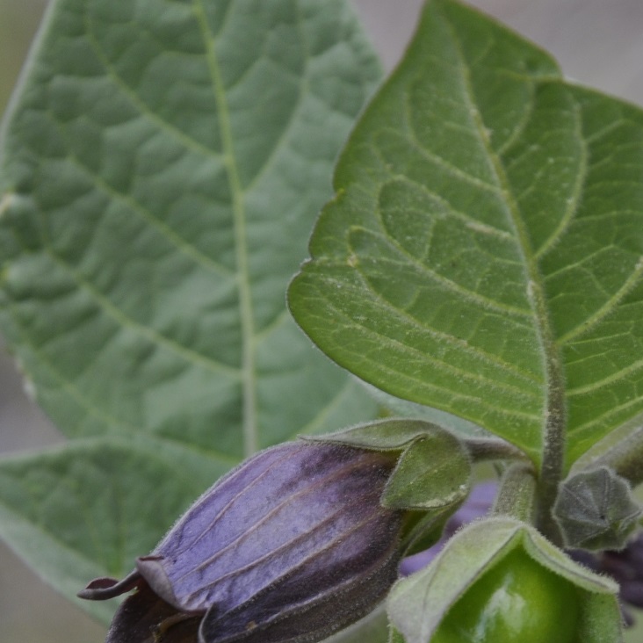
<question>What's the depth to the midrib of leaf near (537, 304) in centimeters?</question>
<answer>The midrib of leaf near (537, 304) is at a depth of 12.0 centimeters.</answer>
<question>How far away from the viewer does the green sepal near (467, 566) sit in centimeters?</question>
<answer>From where the picture was taken, the green sepal near (467, 566) is about 11.8 centimeters away.</answer>
